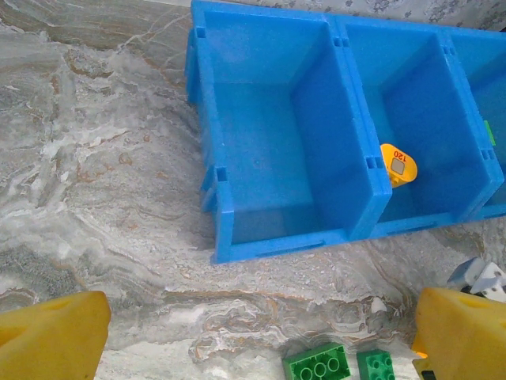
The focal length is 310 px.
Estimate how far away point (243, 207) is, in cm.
35.9
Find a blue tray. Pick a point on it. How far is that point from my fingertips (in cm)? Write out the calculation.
Where the fingertips would meet: pixel (261, 307), depth: about 9.3 cm
Blue tray: pixel (360, 198), depth: about 30.1 cm
Ahead = object depth - fingertip depth = 30.1 - 9.3 = 20.8 cm
Right of the fingertips: about 9.9 cm
Down from the fingertips: about -2.7 cm
Total distance = sqrt(ahead^2 + right^2 + down^2) = sqrt(20.8^2 + 9.9^2 + (-2.7)^2) = 23.2 cm
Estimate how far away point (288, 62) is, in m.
0.38
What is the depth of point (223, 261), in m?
0.29
